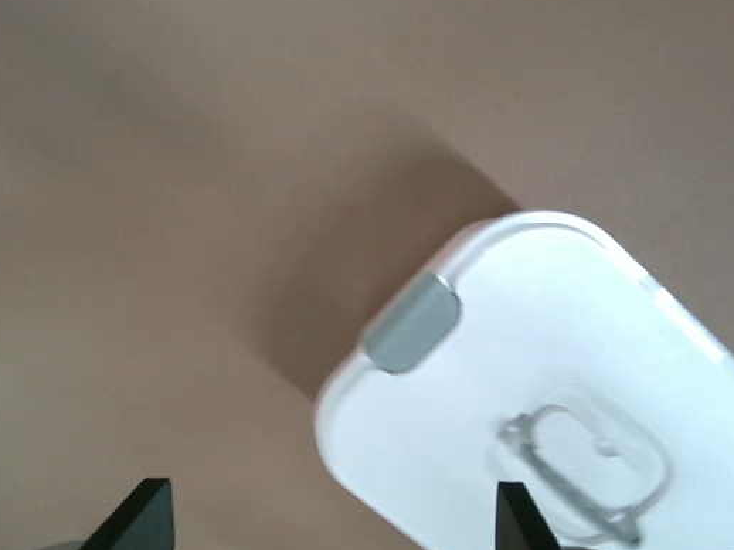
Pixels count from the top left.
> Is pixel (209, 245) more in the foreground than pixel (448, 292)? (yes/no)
no
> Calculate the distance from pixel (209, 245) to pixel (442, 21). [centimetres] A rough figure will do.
Straight line: 27 centimetres.
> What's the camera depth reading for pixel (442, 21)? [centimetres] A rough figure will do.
Estimated at 43 centimetres.
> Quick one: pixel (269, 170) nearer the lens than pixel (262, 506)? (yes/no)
yes
